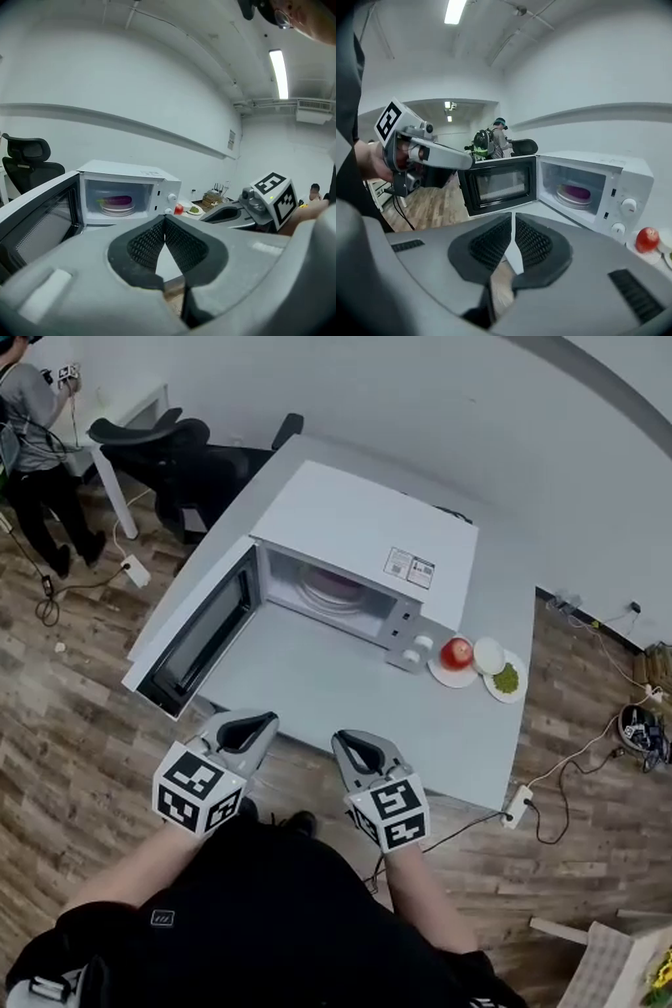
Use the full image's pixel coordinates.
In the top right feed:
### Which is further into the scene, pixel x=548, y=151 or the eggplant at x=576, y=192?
It's pixel x=548, y=151.

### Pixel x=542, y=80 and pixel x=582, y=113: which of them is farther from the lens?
Probably pixel x=542, y=80.

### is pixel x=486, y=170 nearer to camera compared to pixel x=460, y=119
yes

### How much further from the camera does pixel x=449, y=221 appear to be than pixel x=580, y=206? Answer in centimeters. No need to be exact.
122 cm more distance.

